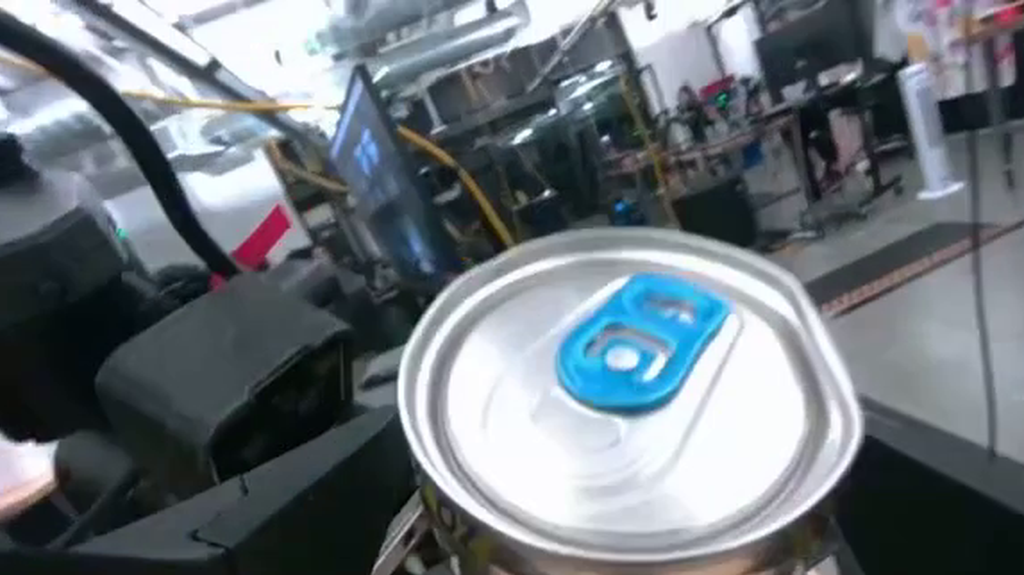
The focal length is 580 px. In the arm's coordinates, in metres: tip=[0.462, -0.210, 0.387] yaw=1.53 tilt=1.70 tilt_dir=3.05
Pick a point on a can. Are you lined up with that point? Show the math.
Can: pixel (629, 408)
Spot straight below the gripper: (616, 422)
Gap right in the picture ≈ 0.003 m
Gap up in the picture ≈ -0.010 m (measured in the arm's xy plane; from this camera angle, the point appears above the landing spot)
Picture right, in the arm's axes = (cos(yaw), sin(yaw)) = (cos(1.53), sin(1.53)) = (0.041, 0.999)
Picture up, in the arm's axes = (-sin(yaw), cos(yaw)) = (-0.999, 0.041)
Move = gap right · picture right + gap up · picture up = 0.003 · (0.041, 0.999) + (-0.010) · (-0.999, 0.041) = (0.010, 0.003) m
Goal = tip + move = (0.462, -0.210) + (0.010, 0.003) = (0.472, -0.207) m
Length of the move = √(0.010² + 0.003²) = 0.010 m
Lined up (within 0.02 m)? 0.010 < 0.02, so yes
